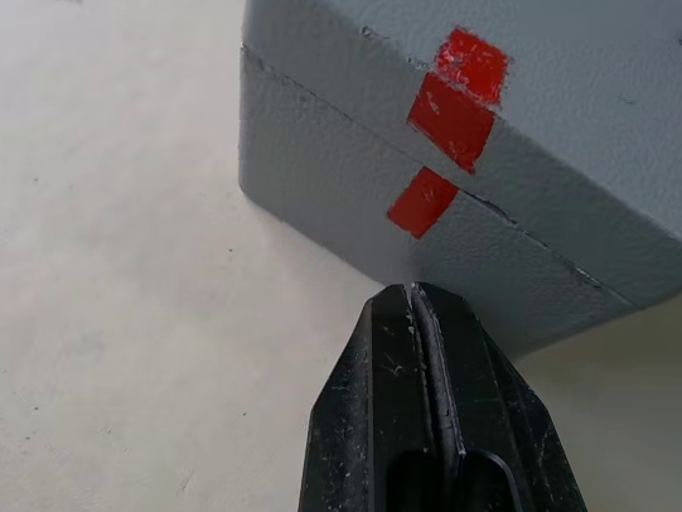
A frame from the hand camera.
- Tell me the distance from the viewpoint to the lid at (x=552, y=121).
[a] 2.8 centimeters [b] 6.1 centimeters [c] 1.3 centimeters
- b
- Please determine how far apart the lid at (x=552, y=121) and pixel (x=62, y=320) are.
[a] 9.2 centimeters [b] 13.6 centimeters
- a
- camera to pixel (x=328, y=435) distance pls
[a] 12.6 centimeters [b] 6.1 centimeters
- b
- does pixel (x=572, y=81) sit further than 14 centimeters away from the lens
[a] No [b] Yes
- a
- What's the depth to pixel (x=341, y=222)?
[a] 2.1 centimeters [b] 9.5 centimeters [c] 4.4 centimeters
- b
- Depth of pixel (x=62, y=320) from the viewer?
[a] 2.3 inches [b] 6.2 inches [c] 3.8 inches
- c
